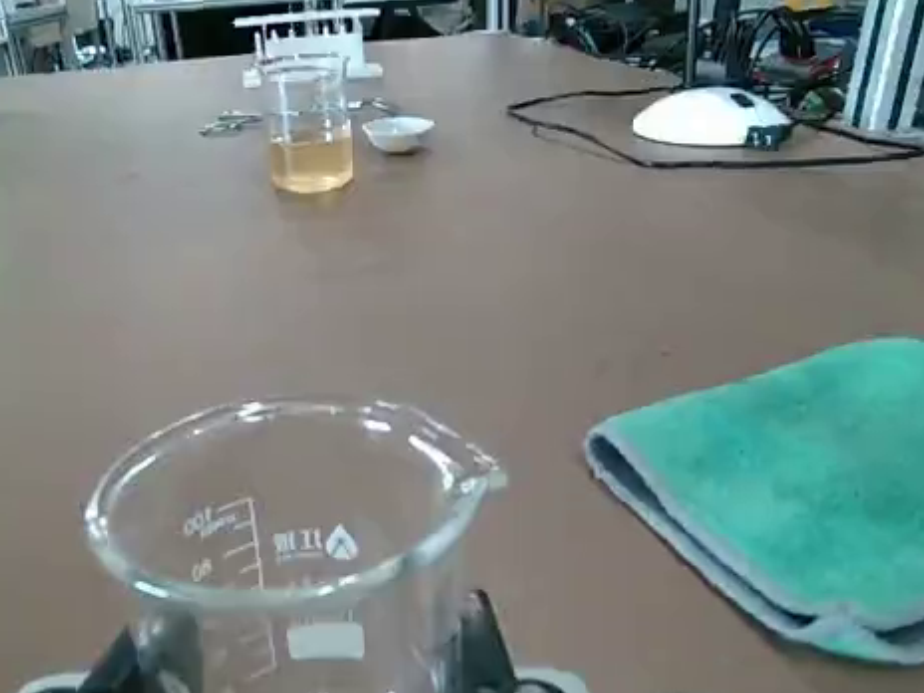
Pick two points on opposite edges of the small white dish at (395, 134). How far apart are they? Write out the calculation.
Actual span ≈ 5.6 cm
Edges: (367, 134), (427, 134)
Span in the image = 427 - 367 = 60 px
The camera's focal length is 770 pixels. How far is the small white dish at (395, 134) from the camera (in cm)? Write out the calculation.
Distance from the camera = focal length · actual span / span in the image = 770 · 5.6 / 60 = 71.9 cm
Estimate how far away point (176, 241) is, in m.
0.55
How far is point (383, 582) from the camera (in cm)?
10.8
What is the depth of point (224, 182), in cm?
68.7
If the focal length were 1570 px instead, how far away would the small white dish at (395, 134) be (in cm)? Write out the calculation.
Distance from the camera = focal length · actual span / span in the image = 1570 · 5.6 / 60 = 146.5 cm
